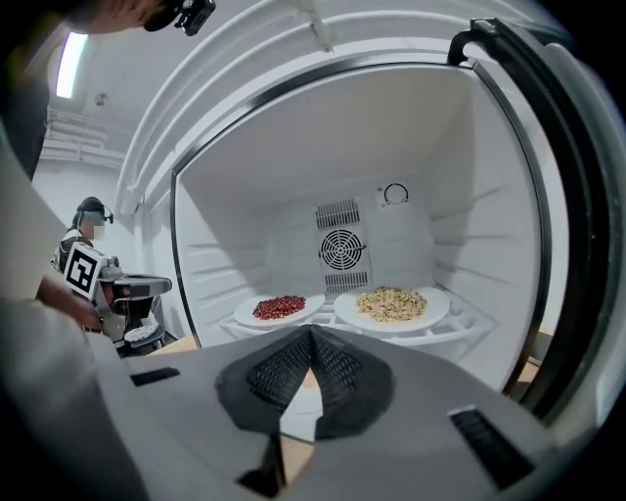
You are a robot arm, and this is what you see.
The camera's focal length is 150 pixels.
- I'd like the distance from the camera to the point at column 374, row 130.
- around 0.135 meters
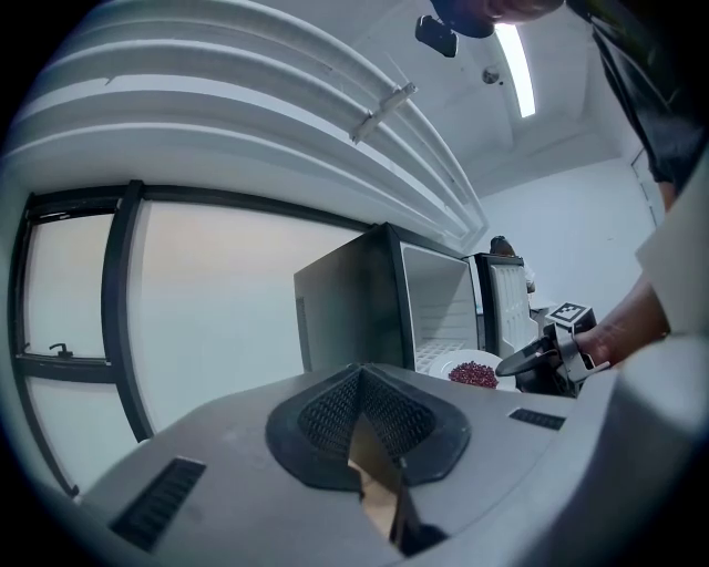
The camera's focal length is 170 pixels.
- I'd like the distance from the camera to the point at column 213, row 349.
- around 0.613 meters
